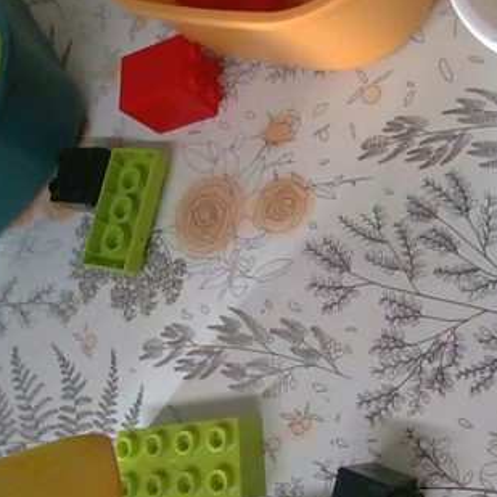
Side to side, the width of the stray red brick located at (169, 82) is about 54 mm.
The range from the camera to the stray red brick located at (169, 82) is 303 mm.
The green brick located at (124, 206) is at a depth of 327 mm.
